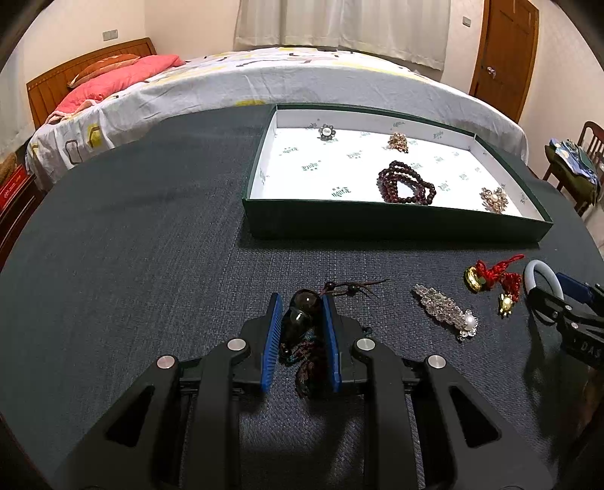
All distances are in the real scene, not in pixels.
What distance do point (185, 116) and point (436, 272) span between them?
0.545m

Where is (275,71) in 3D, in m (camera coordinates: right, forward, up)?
(-0.061, 0.415, 0.386)

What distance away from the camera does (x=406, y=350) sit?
113 mm

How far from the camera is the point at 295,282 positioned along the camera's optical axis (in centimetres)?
14.2

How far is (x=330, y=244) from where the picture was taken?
16.2 cm

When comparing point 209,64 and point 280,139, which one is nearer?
point 280,139

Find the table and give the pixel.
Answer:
(132, 245)

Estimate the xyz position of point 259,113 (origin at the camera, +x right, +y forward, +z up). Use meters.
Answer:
(-0.080, 0.376, 0.239)

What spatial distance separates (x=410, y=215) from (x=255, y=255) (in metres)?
0.108

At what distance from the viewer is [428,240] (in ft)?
0.546

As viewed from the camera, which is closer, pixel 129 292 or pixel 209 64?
pixel 129 292

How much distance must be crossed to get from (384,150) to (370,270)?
0.596ft

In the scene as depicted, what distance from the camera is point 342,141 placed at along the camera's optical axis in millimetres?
265

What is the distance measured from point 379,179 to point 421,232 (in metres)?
0.073

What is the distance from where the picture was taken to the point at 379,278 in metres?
0.145

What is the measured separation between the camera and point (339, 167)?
0.226m

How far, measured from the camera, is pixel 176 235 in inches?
6.44

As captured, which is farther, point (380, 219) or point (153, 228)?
point (153, 228)
